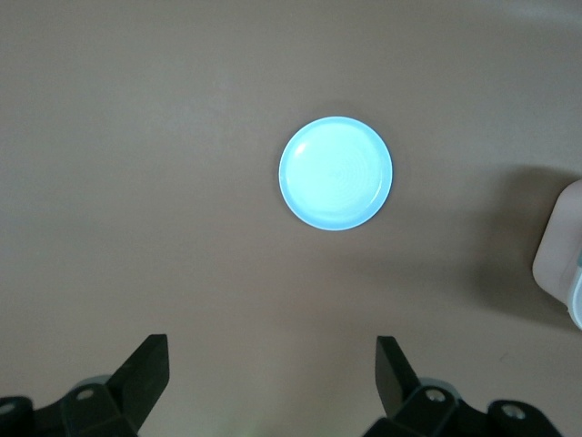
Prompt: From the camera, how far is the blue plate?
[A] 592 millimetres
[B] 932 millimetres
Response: A

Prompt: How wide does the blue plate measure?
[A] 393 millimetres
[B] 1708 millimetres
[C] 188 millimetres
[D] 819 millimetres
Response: C

